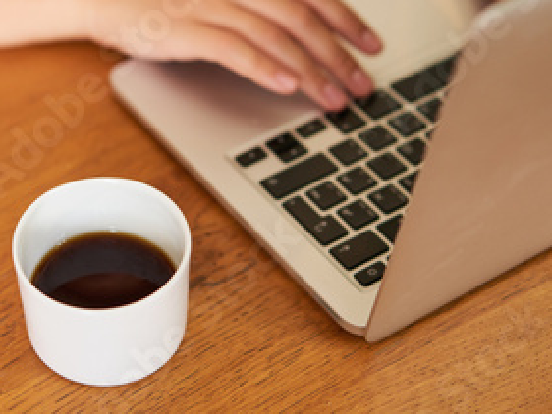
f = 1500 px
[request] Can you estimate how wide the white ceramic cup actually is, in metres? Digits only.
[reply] 0.077
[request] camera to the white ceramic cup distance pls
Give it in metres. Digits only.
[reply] 0.663
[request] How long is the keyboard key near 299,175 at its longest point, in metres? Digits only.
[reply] 0.035
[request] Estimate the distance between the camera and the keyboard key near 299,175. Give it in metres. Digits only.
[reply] 0.763
